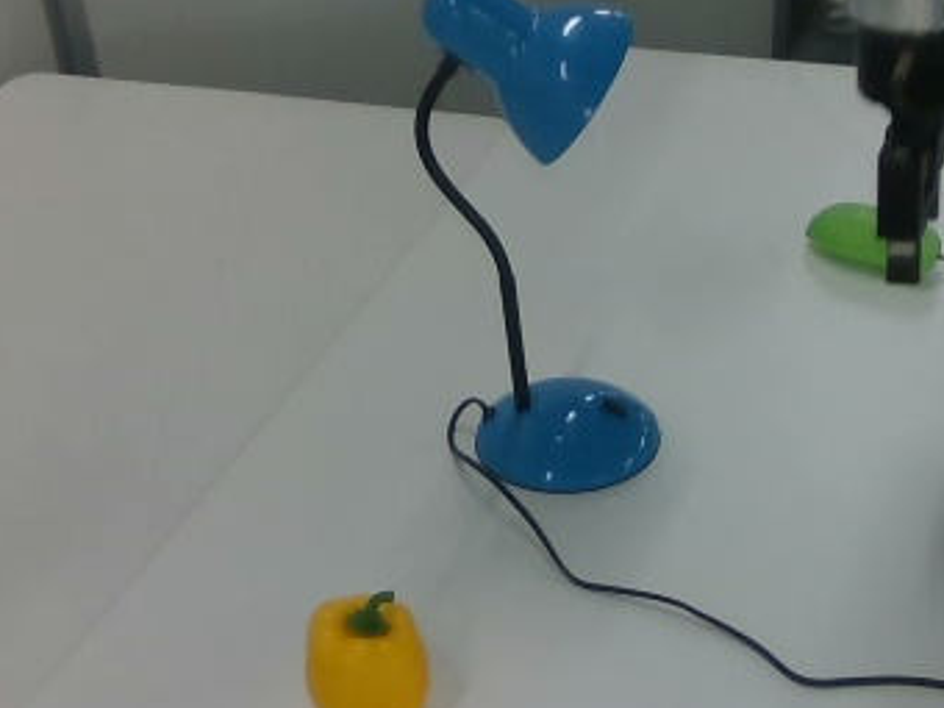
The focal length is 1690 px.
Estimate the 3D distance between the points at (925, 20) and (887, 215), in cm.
11.9
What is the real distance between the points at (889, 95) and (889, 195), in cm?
6.1
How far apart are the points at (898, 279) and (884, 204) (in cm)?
6.6
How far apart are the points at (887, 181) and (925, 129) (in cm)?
4.4
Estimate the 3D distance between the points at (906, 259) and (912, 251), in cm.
0.7
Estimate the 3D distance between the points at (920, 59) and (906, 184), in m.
0.074
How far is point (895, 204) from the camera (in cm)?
104.5
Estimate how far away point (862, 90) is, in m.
1.057
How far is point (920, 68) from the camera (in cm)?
102.1
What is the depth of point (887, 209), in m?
1.049
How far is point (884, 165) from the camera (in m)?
1.032
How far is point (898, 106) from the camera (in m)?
1.040
